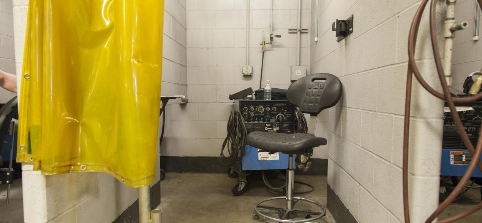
what depth is the welding machine at pixel (262, 123) at
A. 2.37 metres B. 0.37 metres C. 0.69 metres D. 1.28 metres
Answer:
A
Calculate the distance from the welding machine at pixel (262, 123) to the welder control panel at pixel (267, 115).
A. 0.08 metres B. 0.15 metres
Answer:
A
From this photo, how wide is the welding machine at pixel (262, 123)?
A. 0.58 metres B. 1.14 metres
Answer:
A
Depth reading at the welder control panel at pixel (267, 115)?
A. 2.37 metres B. 1.30 metres
Answer:
A
How long is the stool seat, as best you can tell?
A. 0.89 metres B. 0.44 metres C. 1.81 metres
Answer:
B
